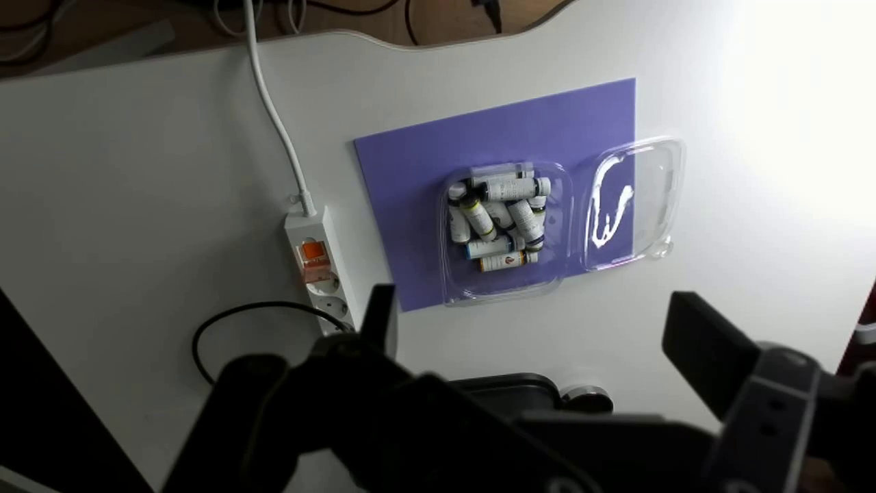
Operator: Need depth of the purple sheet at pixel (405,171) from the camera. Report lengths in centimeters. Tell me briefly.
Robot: 59.9 cm or so.
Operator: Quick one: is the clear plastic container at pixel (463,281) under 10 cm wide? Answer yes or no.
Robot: No.
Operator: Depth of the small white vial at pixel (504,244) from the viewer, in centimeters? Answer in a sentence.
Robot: It's 64.0 cm away.
